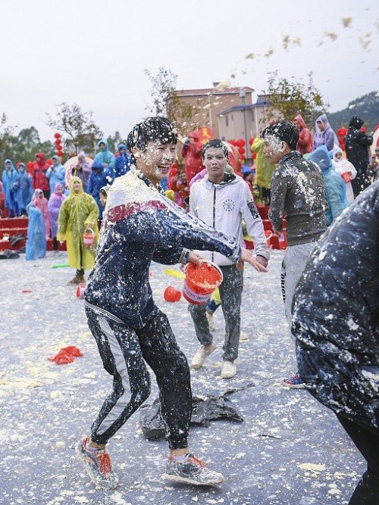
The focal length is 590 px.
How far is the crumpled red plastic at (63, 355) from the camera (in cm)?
601.6
